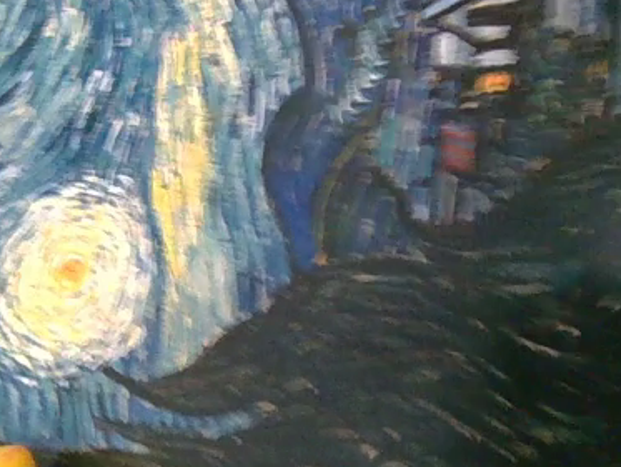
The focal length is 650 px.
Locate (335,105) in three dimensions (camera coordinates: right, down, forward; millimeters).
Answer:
(4, -19, 99)

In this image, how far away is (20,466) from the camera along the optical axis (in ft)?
0.298

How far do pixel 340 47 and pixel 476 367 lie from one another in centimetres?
5.2

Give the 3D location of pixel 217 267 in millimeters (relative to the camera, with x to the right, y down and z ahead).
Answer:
(-14, 5, 99)

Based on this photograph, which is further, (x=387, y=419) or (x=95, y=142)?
(x=95, y=142)

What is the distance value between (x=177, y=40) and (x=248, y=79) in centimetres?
1.6

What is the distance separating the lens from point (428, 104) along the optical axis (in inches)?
3.70

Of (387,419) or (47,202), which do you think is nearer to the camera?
(387,419)

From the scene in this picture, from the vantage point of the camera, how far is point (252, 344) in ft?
0.309

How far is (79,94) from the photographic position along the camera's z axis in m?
0.114

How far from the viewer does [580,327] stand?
8.1cm

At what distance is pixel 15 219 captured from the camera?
0.112 meters

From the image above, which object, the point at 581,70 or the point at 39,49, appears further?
the point at 39,49

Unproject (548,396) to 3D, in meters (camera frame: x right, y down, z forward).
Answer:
(0.030, 0.020, 0.080)

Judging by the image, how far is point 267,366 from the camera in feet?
0.304

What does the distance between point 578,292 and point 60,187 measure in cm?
8.3

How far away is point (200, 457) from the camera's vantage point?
3.62 inches

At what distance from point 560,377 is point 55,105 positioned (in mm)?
93

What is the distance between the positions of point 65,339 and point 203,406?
0.087 feet

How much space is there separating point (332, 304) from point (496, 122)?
34mm

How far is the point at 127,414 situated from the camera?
0.319 ft
